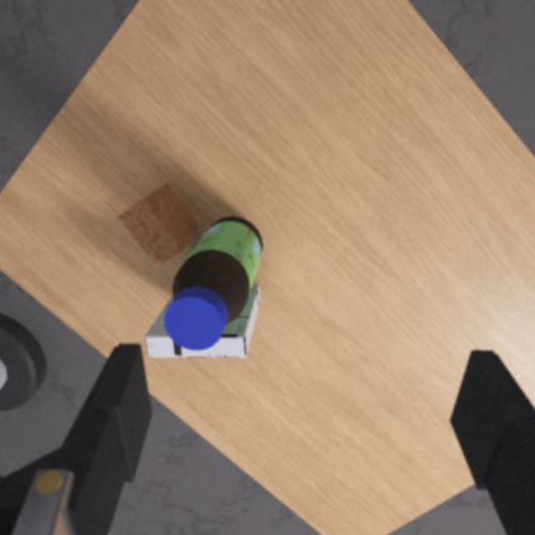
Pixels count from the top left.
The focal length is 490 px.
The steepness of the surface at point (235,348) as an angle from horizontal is 0°.
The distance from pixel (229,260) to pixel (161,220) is 6.1 centimeters.
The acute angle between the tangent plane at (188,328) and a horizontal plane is 0°.
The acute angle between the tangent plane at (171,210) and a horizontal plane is 90°.
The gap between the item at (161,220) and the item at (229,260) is 0.6 centimeters.
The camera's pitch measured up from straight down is 21°.
